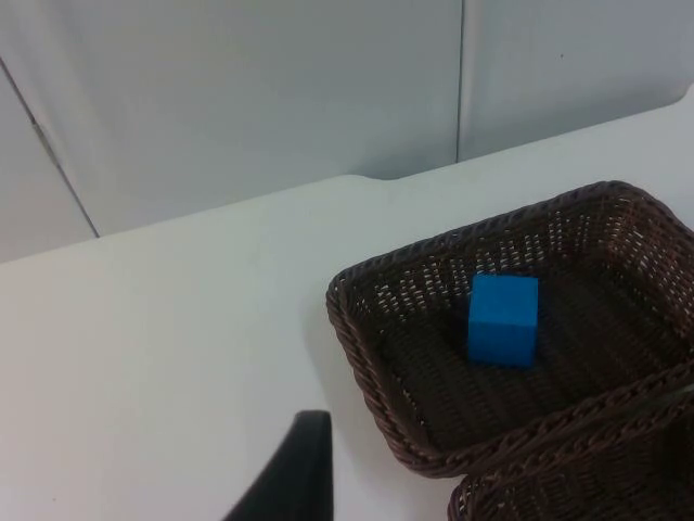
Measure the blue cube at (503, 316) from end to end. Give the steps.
True size ≈ 6.8 cm
Opposite edges: (500, 363), (506, 276)
Apparent size = sqrt((506 - 500)^2 + (363 - 276)^2) = 87 px
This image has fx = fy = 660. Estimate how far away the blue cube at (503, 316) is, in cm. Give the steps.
Depth = focal length * true size / apparent size = 660 * 6.8 / 87 = 51.6 cm
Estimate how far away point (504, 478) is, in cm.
42.1
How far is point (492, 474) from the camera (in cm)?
42.3
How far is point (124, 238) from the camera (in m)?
0.687
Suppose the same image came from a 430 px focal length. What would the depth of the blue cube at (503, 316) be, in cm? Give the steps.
Depth = focal length * true size / apparent size = 430 * 6.8 / 87 = 33.6 cm
